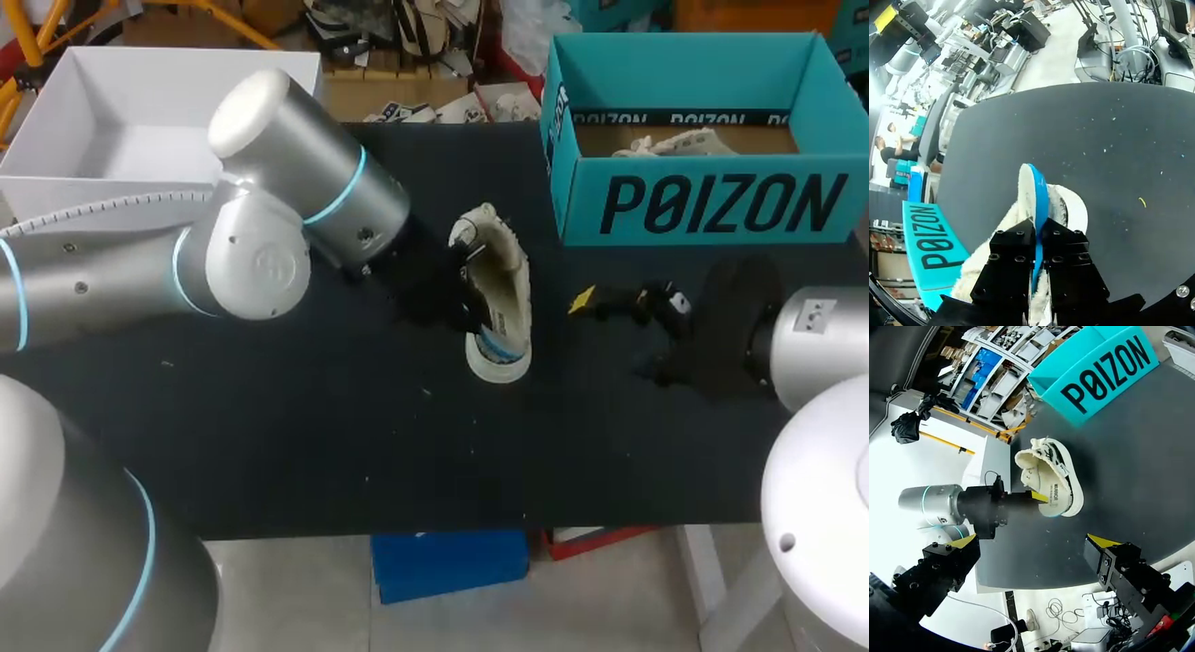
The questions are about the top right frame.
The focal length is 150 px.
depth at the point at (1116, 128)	15 centimeters.
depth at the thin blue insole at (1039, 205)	10 centimeters.
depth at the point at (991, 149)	29 centimeters.
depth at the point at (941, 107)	94 centimeters.
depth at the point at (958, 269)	21 centimeters.
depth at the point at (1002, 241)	7 centimeters.
